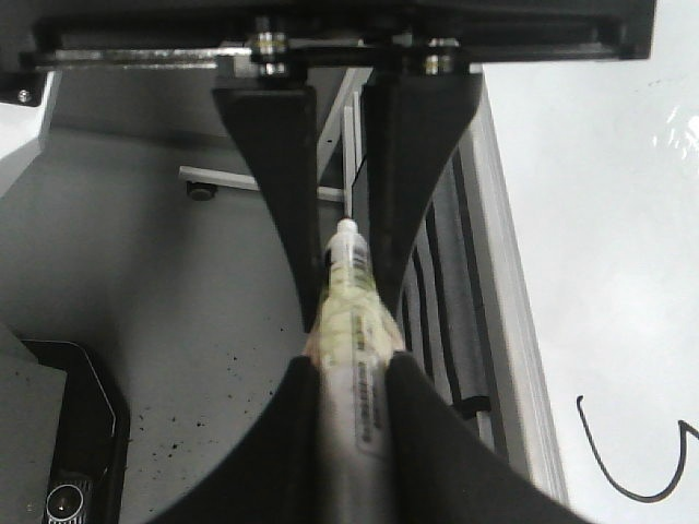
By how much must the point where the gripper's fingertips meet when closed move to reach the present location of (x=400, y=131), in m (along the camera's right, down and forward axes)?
(0.010, -0.060, 0.008)

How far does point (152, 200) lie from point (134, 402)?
434 mm

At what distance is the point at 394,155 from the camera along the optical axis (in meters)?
0.13

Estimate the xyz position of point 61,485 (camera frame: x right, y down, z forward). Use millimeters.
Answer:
(-403, 323, 743)

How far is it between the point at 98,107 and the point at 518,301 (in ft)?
3.43

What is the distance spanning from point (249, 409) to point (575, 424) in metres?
0.83

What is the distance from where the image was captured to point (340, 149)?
1056 mm

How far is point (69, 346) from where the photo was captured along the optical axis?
0.90m

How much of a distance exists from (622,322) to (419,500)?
273mm

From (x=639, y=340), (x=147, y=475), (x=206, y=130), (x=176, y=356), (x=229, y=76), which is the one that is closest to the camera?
(x=229, y=76)

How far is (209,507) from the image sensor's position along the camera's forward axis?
64 millimetres

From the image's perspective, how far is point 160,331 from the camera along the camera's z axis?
3.460ft

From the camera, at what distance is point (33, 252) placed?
104.9 centimetres

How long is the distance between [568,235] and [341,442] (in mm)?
289

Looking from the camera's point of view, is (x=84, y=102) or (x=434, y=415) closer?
(x=434, y=415)

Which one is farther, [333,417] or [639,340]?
[639,340]

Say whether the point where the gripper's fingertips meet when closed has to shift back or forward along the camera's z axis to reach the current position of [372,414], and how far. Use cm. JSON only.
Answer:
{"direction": "back", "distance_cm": 2.3}

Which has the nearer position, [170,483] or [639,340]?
[639,340]

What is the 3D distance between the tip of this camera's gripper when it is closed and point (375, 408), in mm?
23

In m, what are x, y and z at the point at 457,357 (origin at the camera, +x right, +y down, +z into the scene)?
(0.089, 0.092, 0.463)

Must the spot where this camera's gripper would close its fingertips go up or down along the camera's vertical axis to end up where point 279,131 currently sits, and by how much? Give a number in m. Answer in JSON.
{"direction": "up", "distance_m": 0.059}

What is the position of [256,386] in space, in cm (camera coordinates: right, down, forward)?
(-19.3, 27.0, 105.9)

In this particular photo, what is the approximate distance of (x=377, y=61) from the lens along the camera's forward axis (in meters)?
0.12

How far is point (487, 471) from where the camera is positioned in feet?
0.23

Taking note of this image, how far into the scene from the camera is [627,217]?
320 millimetres

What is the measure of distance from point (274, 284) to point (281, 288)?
0.02 m

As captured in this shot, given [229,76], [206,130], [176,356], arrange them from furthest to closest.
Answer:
[206,130], [176,356], [229,76]
